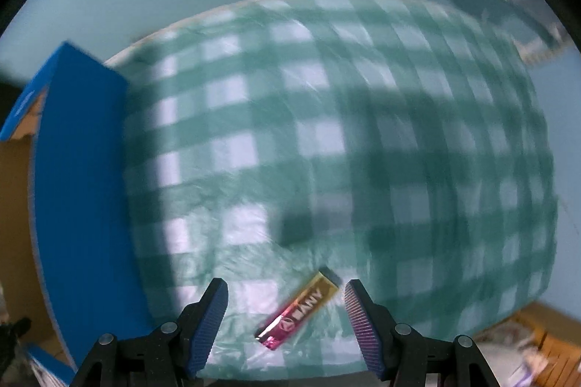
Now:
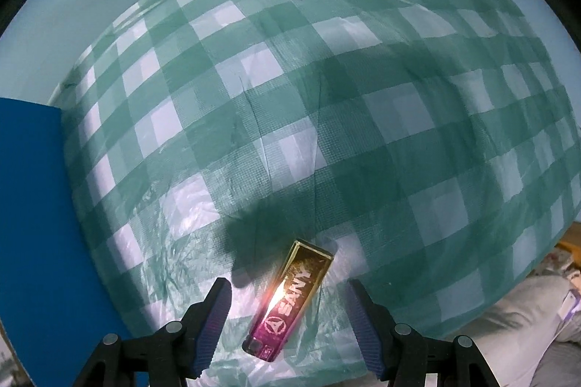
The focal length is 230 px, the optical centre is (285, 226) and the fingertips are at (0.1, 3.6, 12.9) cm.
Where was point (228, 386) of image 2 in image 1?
[226, 365]
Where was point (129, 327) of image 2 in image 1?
[151, 309]
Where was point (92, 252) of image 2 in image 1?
[130, 227]
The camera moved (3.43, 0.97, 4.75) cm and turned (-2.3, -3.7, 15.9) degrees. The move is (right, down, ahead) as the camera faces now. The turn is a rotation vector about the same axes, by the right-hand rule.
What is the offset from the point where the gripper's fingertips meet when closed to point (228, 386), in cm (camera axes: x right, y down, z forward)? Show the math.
Match in image 1: (226, 365)
Lens distortion: too large to triangulate
Depth: about 13.4 cm
Right of the camera: about -4.2 cm
Down from the camera: about 11.7 cm
From the fingertips = (right, down, depth) - fingertips = (-4.2, 11.7, 13.4) - (0.1, 3.6, 12.9) = (-4.3, 8.1, 0.5) cm
Would closing now pinch that exact spot? no
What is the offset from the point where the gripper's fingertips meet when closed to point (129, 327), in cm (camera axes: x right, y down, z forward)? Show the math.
Match in image 1: (151, 309)
Lens distortion: too large to triangulate
Depth: about 14.0 cm
Right of the camera: about -12.7 cm
Down from the camera: about 8.2 cm
From the fingertips = (right, down, depth) - fingertips = (-12.7, 8.2, 14.0) - (0.1, 3.6, 12.9) = (-12.8, 4.6, 1.1) cm
Would closing now pinch that exact spot? no
